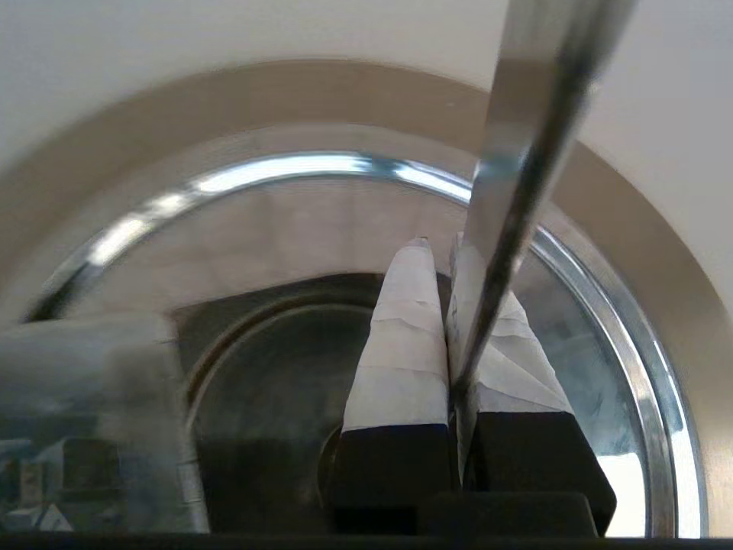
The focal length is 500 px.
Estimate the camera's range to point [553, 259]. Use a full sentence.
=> The depth of point [553, 259] is 18.3 centimetres.
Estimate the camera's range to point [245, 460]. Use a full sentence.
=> The depth of point [245, 460] is 16.7 centimetres.
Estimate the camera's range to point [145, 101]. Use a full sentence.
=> The depth of point [145, 101] is 18.7 centimetres.
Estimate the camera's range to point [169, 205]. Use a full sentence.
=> The depth of point [169, 205] is 17.7 centimetres.
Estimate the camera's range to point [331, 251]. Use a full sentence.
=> The depth of point [331, 251] is 18.2 centimetres.
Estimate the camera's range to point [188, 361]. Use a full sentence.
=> The depth of point [188, 361] is 17.0 centimetres.
